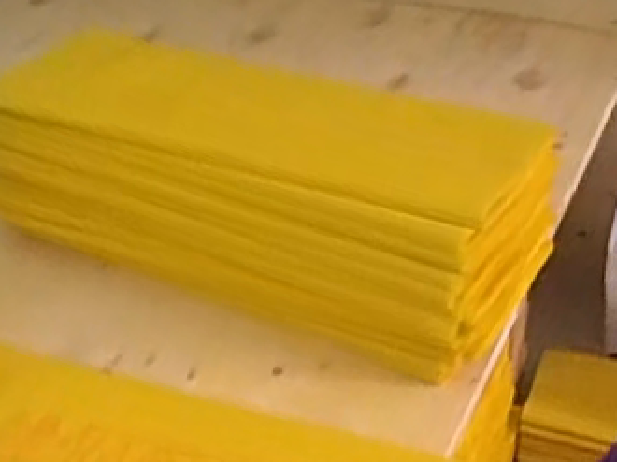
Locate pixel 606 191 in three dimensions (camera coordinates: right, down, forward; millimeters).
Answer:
(315, -42, 1109)

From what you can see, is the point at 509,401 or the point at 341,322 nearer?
the point at 341,322

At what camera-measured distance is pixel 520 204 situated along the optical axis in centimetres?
58.6

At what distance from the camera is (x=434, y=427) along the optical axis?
606 mm

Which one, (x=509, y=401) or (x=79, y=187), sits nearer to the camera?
(x=79, y=187)

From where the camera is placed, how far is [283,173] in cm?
60.6

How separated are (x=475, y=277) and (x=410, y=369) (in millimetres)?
83

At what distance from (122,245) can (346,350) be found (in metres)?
0.163

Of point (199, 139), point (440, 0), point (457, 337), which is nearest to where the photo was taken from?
point (457, 337)

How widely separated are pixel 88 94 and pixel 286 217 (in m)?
0.169

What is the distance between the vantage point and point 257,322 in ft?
2.130

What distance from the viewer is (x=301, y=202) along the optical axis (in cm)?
59.5

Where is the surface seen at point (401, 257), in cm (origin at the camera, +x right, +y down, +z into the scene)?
(5.0, 1.4, 56.9)

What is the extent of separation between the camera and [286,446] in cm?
57.3

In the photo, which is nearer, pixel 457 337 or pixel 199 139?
pixel 457 337

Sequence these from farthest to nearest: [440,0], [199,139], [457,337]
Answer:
[440,0]
[199,139]
[457,337]

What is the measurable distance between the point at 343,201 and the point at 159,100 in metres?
0.150

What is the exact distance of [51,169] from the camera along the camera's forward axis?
2.280ft

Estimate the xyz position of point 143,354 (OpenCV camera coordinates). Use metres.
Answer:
(-0.101, 0.076, 0.660)

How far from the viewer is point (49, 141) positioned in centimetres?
68.7

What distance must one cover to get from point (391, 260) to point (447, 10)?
1.591ft

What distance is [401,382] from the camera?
61.3 cm

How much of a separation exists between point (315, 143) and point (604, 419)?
52.2 centimetres
